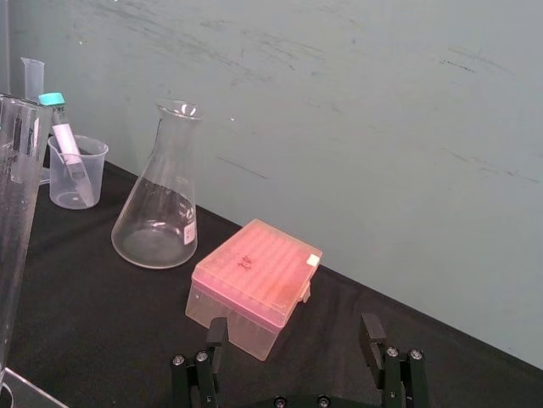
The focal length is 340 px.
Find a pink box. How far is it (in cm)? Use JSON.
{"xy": [251, 282], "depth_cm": 27.4}
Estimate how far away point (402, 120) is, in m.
0.576
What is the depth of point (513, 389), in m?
0.345
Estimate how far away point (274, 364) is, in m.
0.279
